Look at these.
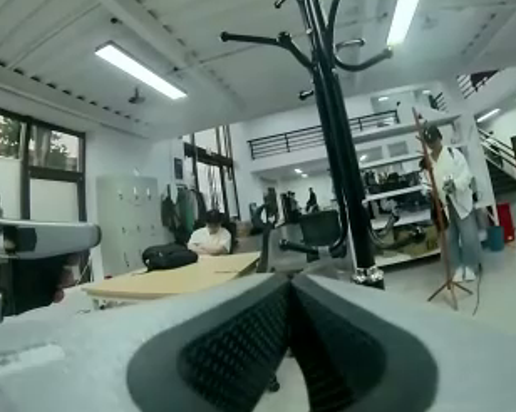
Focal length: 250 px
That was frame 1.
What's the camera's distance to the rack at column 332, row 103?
Around 0.39 metres.

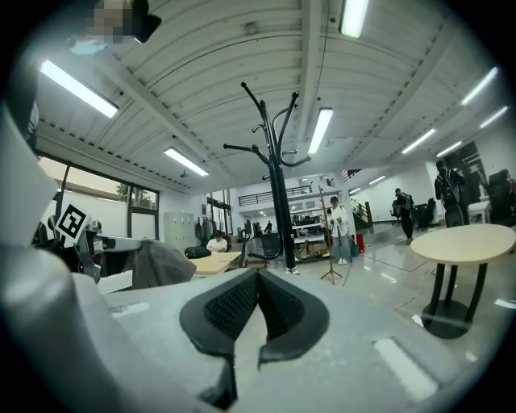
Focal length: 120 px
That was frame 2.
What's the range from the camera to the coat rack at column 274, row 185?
Around 0.41 metres.

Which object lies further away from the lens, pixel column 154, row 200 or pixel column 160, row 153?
Pixel column 154, row 200.

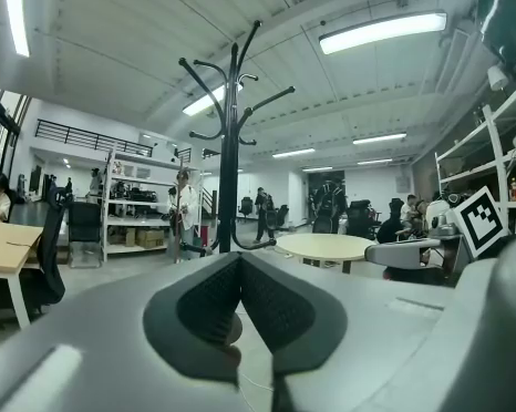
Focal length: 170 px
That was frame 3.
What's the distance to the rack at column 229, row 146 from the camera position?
Around 0.44 metres.

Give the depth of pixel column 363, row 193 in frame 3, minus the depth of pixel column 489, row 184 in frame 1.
3.32 metres.

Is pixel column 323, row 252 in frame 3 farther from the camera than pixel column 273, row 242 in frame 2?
No.

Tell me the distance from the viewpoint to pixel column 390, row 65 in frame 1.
Around 3.06 metres.

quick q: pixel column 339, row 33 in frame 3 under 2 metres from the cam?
Yes.

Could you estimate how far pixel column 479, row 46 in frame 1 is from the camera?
Around 2.26 metres.

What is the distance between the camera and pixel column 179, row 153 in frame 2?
Around 1.76 metres.

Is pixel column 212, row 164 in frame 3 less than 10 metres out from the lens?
Yes.

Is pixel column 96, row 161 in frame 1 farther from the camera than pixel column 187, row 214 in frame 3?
Yes.

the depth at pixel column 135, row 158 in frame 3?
Around 2.52 metres.

